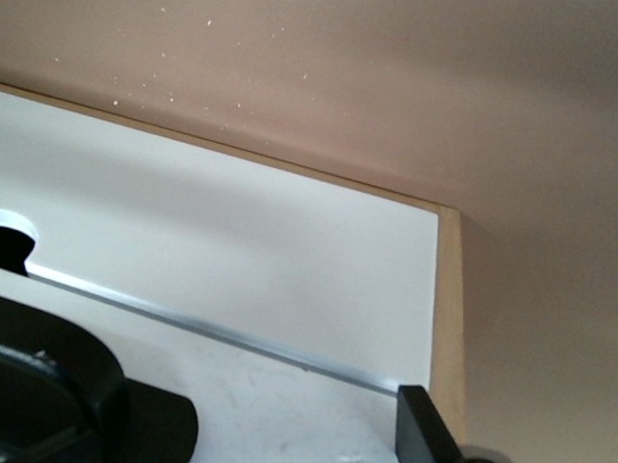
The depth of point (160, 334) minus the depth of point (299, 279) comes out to -1.1 inches.
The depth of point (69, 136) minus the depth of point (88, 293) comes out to 2.3 inches.
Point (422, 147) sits 9.1 inches from the camera.
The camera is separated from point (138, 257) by 7.3 inches.
